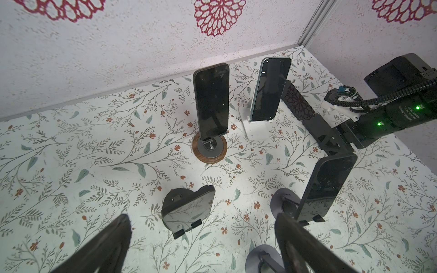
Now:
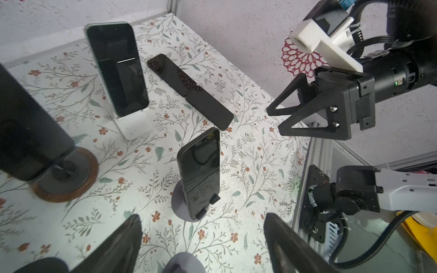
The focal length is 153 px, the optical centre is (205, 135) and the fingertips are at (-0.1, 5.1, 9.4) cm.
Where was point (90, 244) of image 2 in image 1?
[212, 197]
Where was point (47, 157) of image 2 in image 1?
[220, 124]
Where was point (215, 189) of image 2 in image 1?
[322, 213]
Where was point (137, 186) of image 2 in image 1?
[247, 176]
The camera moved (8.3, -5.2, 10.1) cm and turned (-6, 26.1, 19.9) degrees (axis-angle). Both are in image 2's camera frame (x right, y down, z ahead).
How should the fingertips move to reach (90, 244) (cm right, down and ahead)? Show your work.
Match in image 1: (212, 197)
Lens distortion: small
With the camera's turn undone = (212, 197) rotated by (6, -26.1, -19.9) degrees = (161, 188)
Parallax in x = 161 - 90 = 71 px
Pixels from centre = 161 - 205 = -44 px
Depth = (focal length * move right - pixels from centre * move ahead) / parallax = (153 * 8.3 - (-44) * 10.1) / 71 = (1269.9 - (-444.4)) / 71 = 1714.3 / 71 = 24.1 cm
Right of the camera: about -18.1 cm
Down from the camera: about 16.1 cm
From the fingertips = (right, down, depth) - fingertips = (-18.1, 16.1, 24.1) - (-0.1, 5.1, 9.4) = (-18.0, 11.0, 14.7) cm
If I closed now, would that point be between the fingertips? no
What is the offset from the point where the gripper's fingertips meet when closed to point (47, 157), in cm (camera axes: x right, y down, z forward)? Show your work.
Match in image 1: (220, 124)
Lens distortion: small
With the camera's turn undone = (220, 124) rotated by (6, -26.1, -19.9) degrees = (141, 114)
Parallax in x = 141 - 47 = 94 px
Pixels from centre = 141 - 205 = -64 px
Depth = (focal length * move right - pixels from centre * move ahead) / parallax = (153 * 8.3 - (-64) * 10.1) / 94 = (1269.9 - (-646.4)) / 94 = 1916.3 / 94 = 20.4 cm
Right of the camera: about -21.2 cm
Down from the camera: about 2.7 cm
From the fingertips = (right, down, depth) - fingertips = (-21.2, 2.7, 20.4) - (-0.1, 5.1, 9.4) = (-21.1, -2.4, 11.0) cm
If I closed now, would that point be between the fingertips? no
